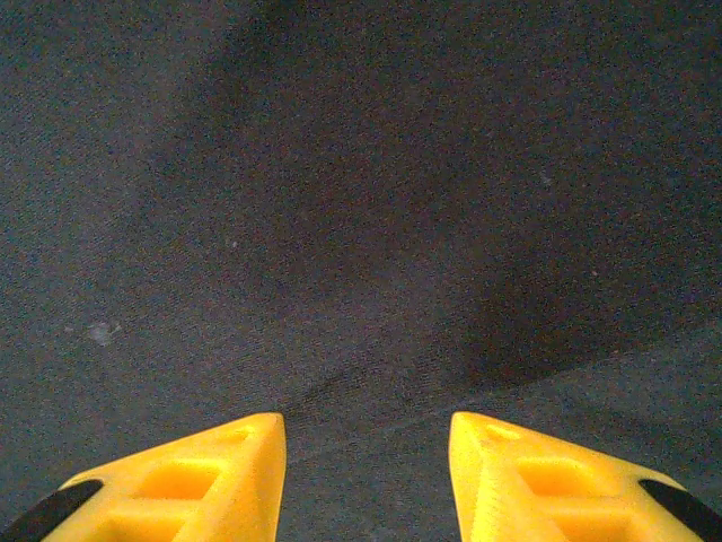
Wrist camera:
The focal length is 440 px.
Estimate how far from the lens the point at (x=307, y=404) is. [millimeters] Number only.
135
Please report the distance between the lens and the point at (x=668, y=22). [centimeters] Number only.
8
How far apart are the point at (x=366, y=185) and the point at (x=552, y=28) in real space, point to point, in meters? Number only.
0.05
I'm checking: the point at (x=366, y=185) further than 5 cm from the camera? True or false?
true
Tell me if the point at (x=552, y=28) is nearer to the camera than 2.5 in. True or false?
false
